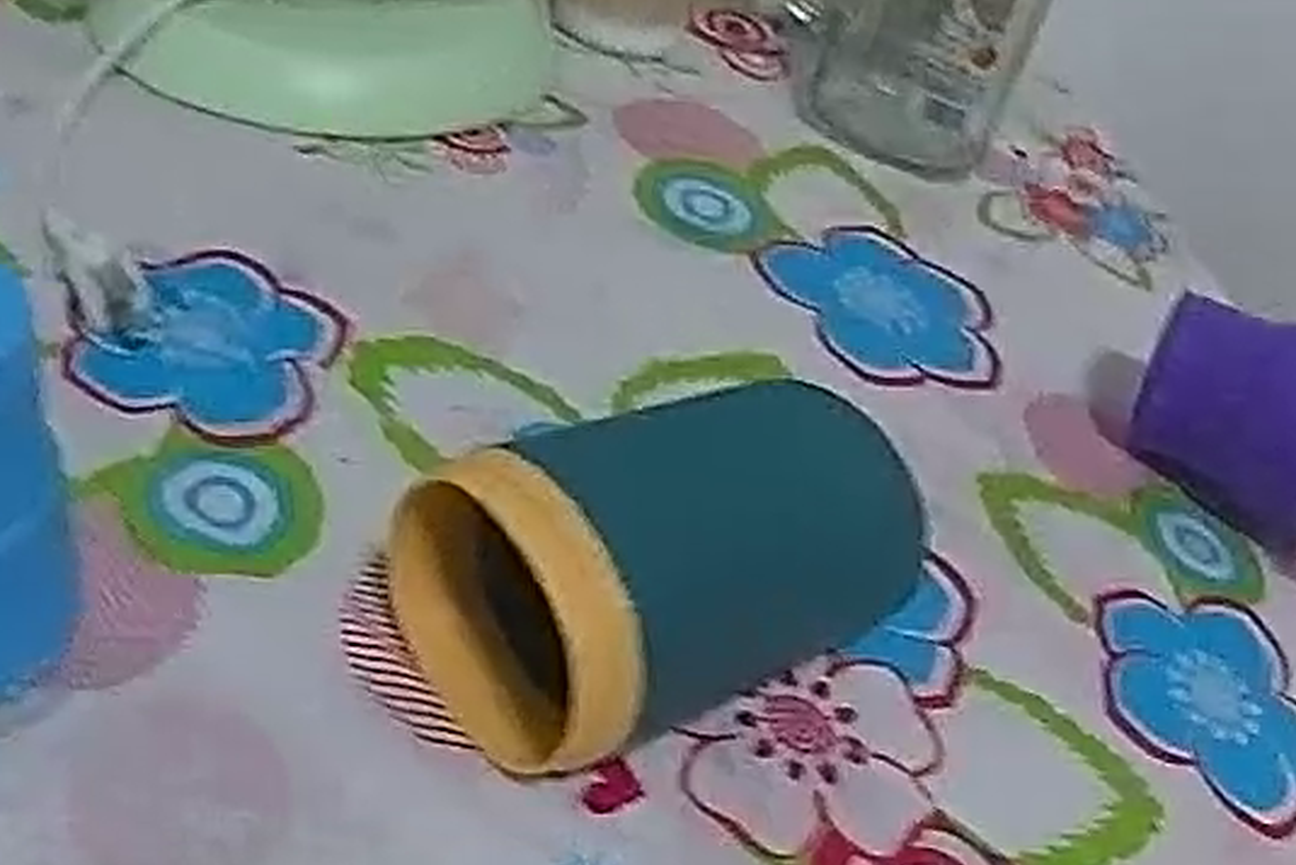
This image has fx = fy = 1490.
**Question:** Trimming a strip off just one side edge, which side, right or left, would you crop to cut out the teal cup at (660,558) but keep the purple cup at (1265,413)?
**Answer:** Left

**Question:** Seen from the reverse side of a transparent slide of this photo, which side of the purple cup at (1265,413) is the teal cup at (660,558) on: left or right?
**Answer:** Right

